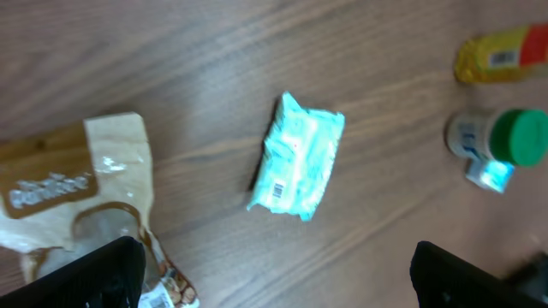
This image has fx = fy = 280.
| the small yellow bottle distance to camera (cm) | 31 |
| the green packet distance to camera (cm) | 29 |
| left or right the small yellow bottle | right |
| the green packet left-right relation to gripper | right |
